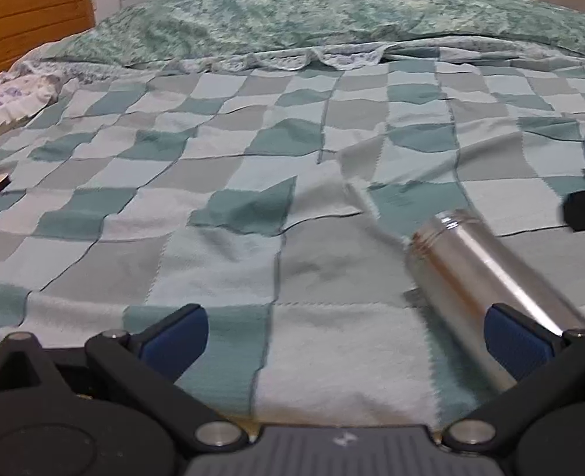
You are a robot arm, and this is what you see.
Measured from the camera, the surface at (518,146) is 49 cm away.
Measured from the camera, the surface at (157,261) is 35 cm away.
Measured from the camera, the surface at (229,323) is 28 cm away.
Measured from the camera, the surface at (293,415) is 22 cm away.
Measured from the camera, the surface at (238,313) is 29 cm away.
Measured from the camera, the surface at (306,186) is 40 cm away.
